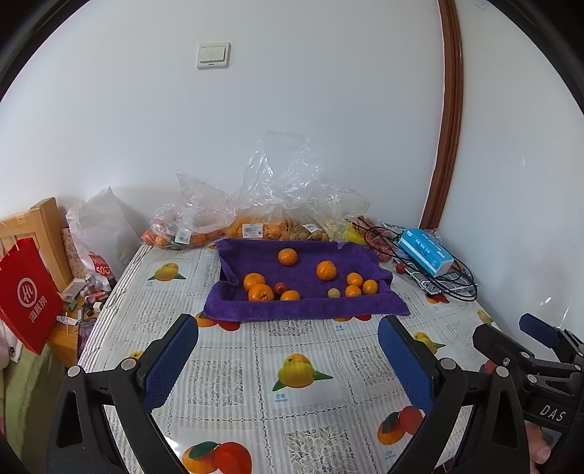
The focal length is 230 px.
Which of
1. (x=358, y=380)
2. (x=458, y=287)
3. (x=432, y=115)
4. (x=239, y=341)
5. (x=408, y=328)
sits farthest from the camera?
(x=432, y=115)

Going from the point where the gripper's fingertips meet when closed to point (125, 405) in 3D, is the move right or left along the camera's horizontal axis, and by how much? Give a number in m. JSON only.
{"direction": "left", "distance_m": 0.050}

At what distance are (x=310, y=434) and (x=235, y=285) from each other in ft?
0.95

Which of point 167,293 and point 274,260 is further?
point 274,260

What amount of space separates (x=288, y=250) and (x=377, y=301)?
222 mm

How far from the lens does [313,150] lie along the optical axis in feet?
1.66

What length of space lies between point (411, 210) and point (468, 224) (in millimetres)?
235

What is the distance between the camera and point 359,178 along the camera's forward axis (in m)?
0.67

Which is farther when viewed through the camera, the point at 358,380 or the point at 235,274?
the point at 235,274

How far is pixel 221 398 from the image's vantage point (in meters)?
0.24

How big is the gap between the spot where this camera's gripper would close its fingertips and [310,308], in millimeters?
250

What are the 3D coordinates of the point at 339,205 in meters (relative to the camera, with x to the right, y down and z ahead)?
(0.102, -0.093, 0.428)

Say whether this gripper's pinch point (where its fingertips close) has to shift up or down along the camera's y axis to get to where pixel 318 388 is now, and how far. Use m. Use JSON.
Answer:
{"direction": "down", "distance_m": 0.150}

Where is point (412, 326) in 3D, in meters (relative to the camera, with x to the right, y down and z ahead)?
(0.245, 0.145, 0.375)

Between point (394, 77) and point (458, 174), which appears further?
point (458, 174)

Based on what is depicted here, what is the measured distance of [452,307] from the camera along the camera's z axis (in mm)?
418

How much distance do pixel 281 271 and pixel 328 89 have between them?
0.52m

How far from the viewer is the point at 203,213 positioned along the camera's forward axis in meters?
0.46

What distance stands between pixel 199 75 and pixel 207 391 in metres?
0.70

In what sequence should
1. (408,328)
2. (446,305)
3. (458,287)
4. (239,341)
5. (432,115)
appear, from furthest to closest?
(432,115)
(458,287)
(446,305)
(408,328)
(239,341)

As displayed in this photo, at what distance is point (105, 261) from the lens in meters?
0.48

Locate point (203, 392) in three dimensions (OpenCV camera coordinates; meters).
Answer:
(-0.112, 0.186, 0.240)

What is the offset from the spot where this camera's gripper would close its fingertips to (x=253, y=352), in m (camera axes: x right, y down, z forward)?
(-0.051, 0.115, 0.181)

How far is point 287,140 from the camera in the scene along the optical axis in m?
0.47

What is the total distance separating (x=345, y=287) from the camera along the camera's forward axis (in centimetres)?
45.7

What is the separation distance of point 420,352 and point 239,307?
0.30 metres

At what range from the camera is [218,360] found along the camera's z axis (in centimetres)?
29.0
